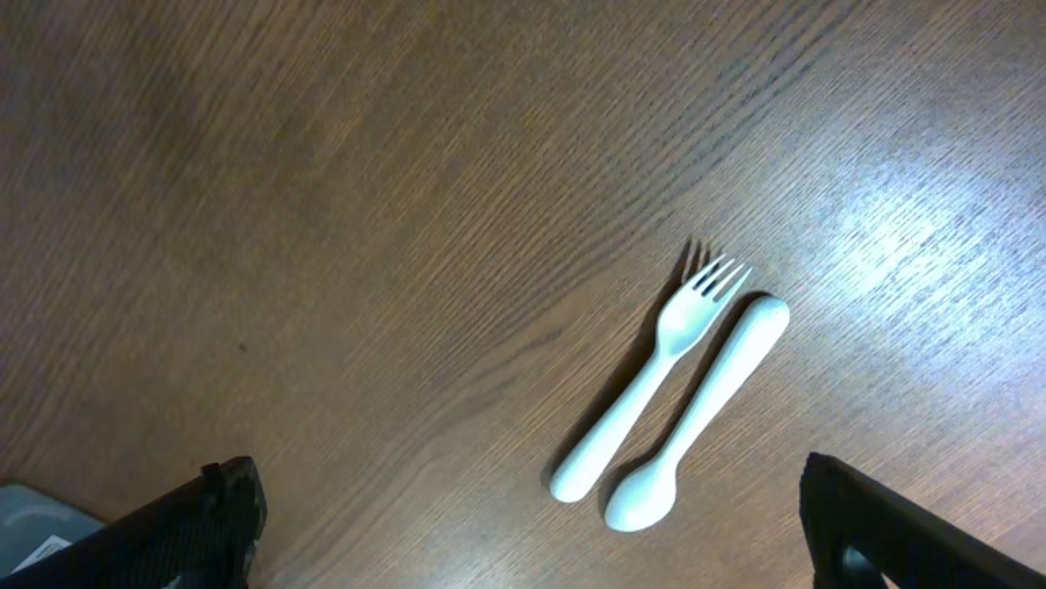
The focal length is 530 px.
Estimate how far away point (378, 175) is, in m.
0.237
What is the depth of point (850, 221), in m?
0.244
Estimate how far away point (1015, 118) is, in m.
0.228
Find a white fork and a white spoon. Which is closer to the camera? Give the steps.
White fork: at (692, 310), depth ≈ 25.4 cm
White spoon: at (644, 493), depth ≈ 29.1 cm
Comparison: 25.4 < 29.1
Closer: white fork
